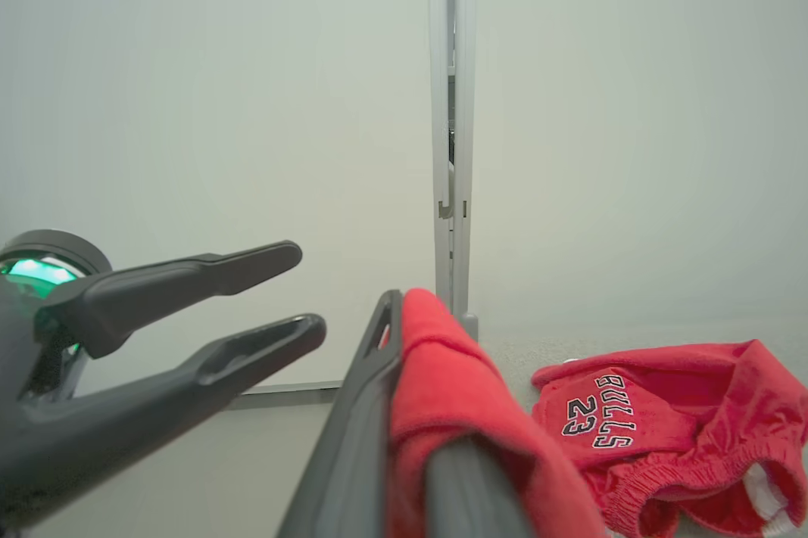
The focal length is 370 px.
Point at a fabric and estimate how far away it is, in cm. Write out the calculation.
Position in the image: (681, 422)
Endpoints: (670, 347), (681, 510)
Apparent span = sqrt((681 - 670)^2 + (510 - 347)^2) = 163 px
Actual span: about 11.1 cm
Depth = focal length * actual span / apparent span = 370 * 11.1 / 163 = 25.2 cm
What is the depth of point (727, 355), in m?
0.253
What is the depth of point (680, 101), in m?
0.719
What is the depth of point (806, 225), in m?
0.810
